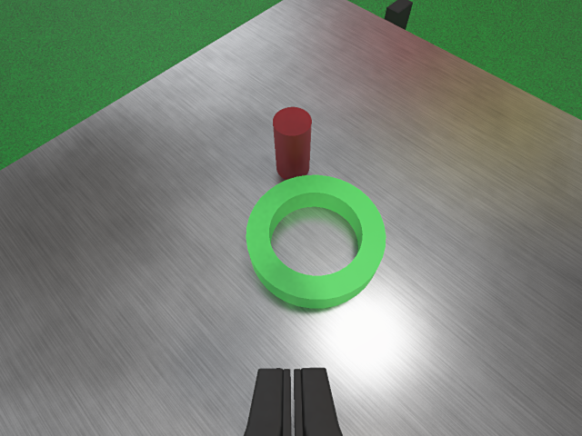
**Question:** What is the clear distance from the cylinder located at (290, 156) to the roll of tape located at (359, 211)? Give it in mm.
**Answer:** 13 mm.

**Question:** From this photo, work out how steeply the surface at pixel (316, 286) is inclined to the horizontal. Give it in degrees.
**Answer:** 0 degrees.

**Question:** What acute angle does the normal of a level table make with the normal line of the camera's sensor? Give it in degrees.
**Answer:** 29 degrees.

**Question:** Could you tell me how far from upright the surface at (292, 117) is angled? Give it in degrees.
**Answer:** 90 degrees.

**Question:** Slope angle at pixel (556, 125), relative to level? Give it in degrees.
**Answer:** 0 degrees.

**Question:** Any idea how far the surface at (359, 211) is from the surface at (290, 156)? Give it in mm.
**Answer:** 76 mm.

